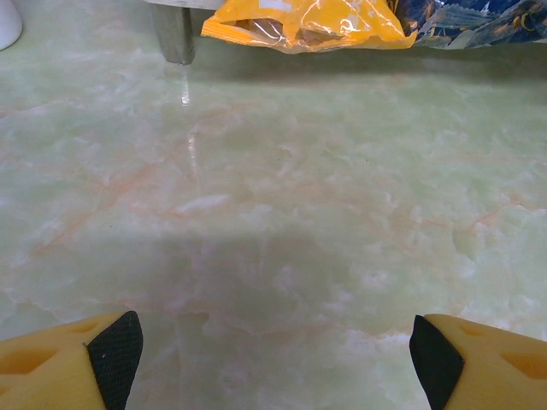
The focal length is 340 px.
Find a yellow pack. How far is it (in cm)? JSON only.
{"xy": [289, 26], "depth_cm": 13.9}
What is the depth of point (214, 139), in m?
0.211
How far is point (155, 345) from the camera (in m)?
0.154
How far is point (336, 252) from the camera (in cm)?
18.6
